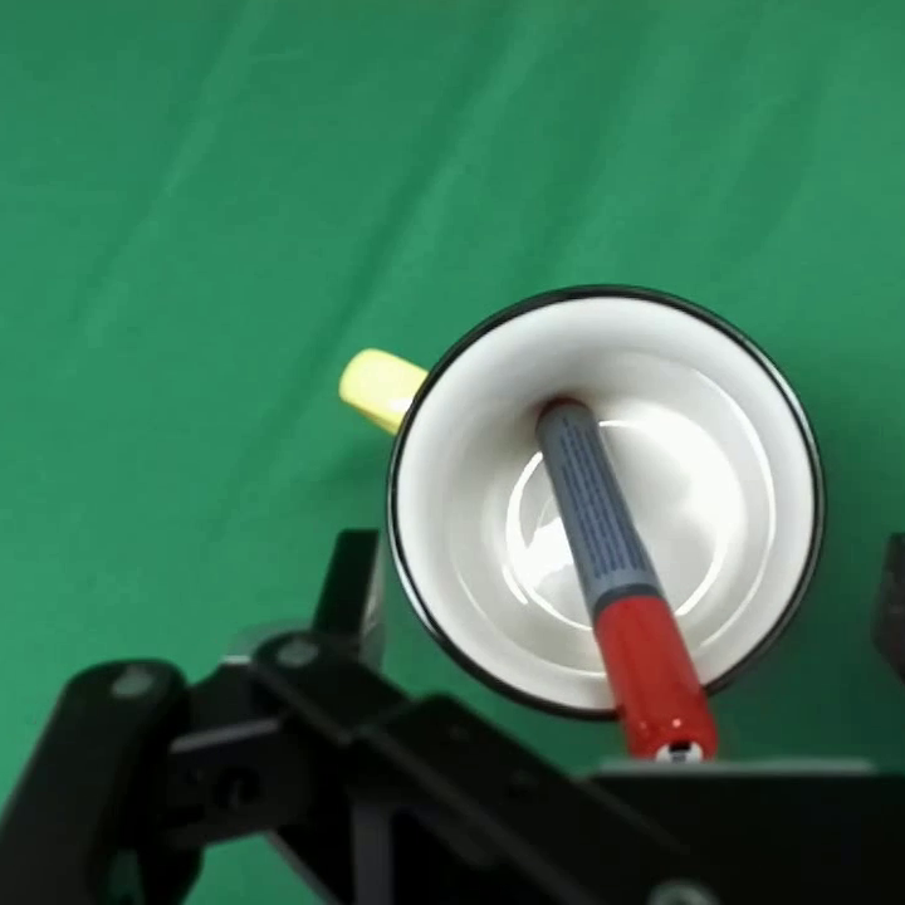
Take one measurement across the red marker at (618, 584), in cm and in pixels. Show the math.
True span ≈ 1.5 cm
Edge pixels: (585, 595), (654, 573)
Span in pixels = √((654 - 585)² + (595 - 573)²) = 72 px
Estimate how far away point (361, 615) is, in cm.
12.7
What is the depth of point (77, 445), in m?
0.330
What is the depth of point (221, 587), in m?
0.310
